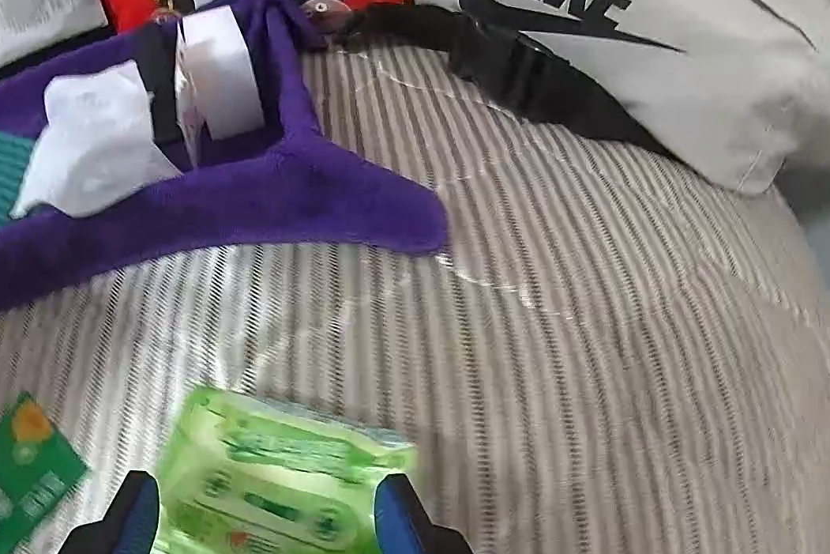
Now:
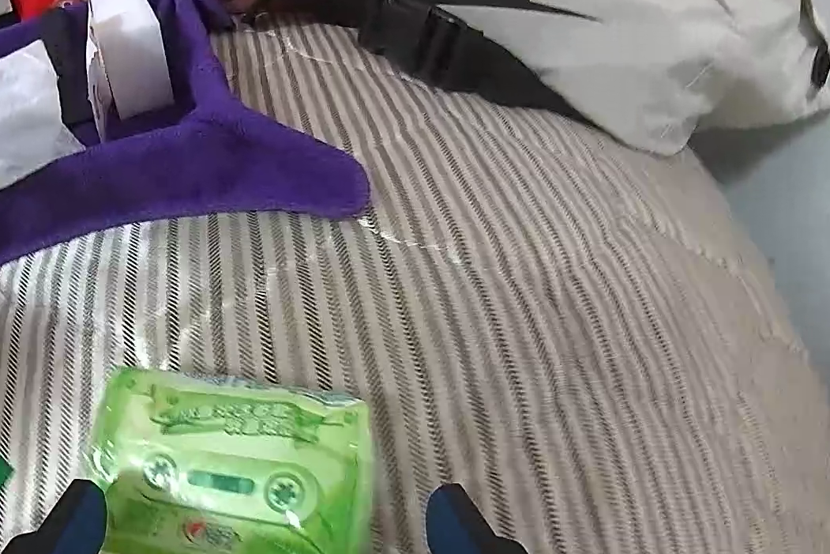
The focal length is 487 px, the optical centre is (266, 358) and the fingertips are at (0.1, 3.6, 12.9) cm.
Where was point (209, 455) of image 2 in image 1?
[265, 484]
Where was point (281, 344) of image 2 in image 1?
[350, 377]
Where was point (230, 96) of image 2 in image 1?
[317, 126]
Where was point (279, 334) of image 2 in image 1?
[350, 367]
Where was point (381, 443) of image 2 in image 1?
[431, 483]
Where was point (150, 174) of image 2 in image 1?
[234, 203]
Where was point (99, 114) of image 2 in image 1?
[191, 138]
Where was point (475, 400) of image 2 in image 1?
[530, 446]
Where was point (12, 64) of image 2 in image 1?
[104, 87]
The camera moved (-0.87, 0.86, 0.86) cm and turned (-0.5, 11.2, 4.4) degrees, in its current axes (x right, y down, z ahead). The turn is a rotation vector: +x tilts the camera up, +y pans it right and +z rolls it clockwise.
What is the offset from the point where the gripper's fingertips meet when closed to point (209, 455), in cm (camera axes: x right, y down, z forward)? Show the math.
In image 1: (265, 484)
Lens distortion: small
Corrected for the turn = (265, 484) rotated by (0.5, -11.2, -4.4) degrees = (179, 485)
Disparity in x = 179 - 209 = -30 px
Pixels from centre = 179 - 266 = -87 px
Depth = (focal length * move right - pixels from centre * move ahead) / disparity = (487 * (-0.87) - (-87) * 0.86) / (-30) = (-423.69 - (-74.82)) / (-30) = -348.87 / (-30) = 11.6 cm
Right of the camera = (x - centre x) * depth / focal length = (209 - 266) * 11.6 / 487 = -1.4 cm
Down from the camera = (y - centre y) * depth / focal length = (455 - 358) * 11.6 / 487 = 2.3 cm
Offset = (right, down, depth) - fingertips = (-1.4, 2.3, 11.6) - (0.1, 3.6, 12.9) = (-1.5, -1.3, -1.3) cm
Between the fingers? maybe
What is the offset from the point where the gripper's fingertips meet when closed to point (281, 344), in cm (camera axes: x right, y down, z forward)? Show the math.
In image 1: (350, 377)
Lens distortion: small
Corrected for the turn = (350, 377) rotated by (0.5, -11.2, -4.4) degrees = (255, 370)
Disparity in x = 255 - 281 = -26 px
Pixels from centre = 255 - 266 = -11 px
Depth = (focal length * move right - pixels from centre * move ahead) / disparity = (487 * (-0.87) - (-11) * 0.86) / (-26) = (-423.69 - (-9.46)) / (-26) = -414.23 / (-26) = 15.9 cm
Right of the camera = (x - centre x) * depth / focal length = (281 - 266) * 15.9 / 487 = 0.5 cm
Down from the camera = (y - centre y) * depth / focal length = (344 - 358) * 15.9 / 487 = -0.5 cm
Offset = (right, down, depth) - fingertips = (0.5, -0.5, 15.9) - (0.1, 3.6, 12.9) = (0.4, -4.1, 3.0) cm
Between the fingers? no
